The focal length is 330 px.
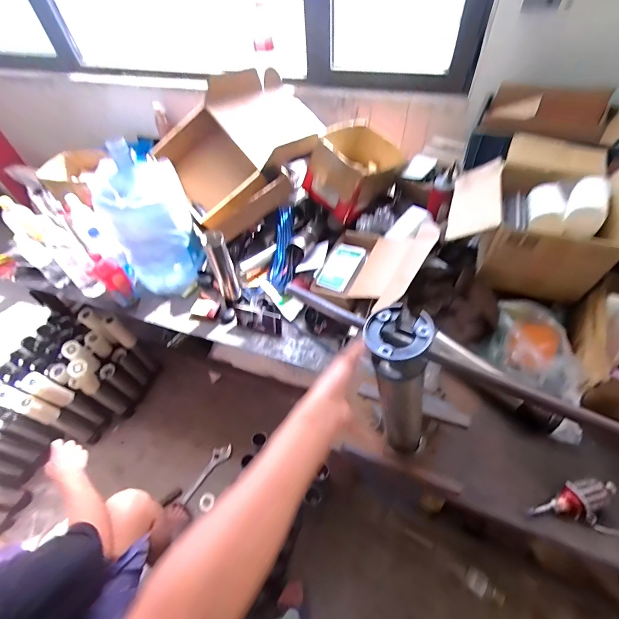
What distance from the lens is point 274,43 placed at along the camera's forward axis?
56.57 inches

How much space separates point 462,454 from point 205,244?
0.883m

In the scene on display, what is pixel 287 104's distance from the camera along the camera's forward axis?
1.368 meters

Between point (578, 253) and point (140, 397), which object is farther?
point (140, 397)

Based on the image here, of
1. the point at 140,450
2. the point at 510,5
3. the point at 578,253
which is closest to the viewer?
the point at 578,253

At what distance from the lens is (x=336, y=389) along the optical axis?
0.409 meters

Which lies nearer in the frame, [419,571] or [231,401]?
[419,571]

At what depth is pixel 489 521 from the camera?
1142mm

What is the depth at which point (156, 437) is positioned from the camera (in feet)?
5.131

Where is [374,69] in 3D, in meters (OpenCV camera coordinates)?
(0.294, -1.079, 1.500)

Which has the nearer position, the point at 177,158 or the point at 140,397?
the point at 177,158

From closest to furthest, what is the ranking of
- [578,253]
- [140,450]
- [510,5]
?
[578,253]
[510,5]
[140,450]

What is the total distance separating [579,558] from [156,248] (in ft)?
5.505

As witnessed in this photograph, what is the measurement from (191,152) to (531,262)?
1.267 meters

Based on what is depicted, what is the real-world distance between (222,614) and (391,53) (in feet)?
6.091

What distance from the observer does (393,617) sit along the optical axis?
3.729ft

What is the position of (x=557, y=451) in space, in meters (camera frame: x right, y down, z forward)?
(0.555, 0.317, 0.748)

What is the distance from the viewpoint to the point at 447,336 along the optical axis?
0.830 meters

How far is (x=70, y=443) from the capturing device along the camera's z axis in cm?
101.8

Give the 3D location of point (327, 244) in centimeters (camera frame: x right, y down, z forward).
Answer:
(6.7, -23.8, 121.3)

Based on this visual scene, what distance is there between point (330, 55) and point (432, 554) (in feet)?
6.605

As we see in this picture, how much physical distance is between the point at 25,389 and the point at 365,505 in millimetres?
1324

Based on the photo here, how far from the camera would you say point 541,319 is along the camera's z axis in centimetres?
76.0
